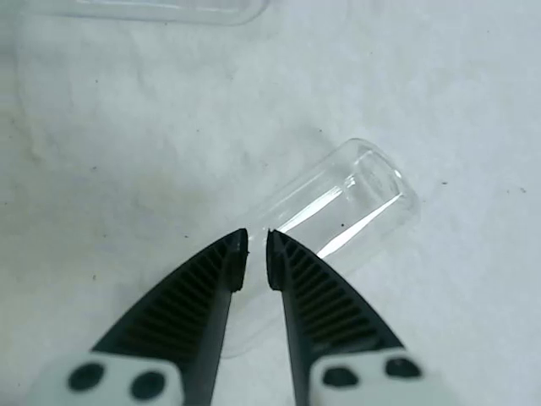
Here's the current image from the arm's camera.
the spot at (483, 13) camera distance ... 21 centimeters.
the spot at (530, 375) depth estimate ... 22 centimeters.
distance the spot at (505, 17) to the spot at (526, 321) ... 18 centimeters.
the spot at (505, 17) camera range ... 22 centimeters.
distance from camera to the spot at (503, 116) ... 22 centimeters.
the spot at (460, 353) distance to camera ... 22 centimeters.
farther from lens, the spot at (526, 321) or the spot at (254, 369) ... The spot at (526, 321).
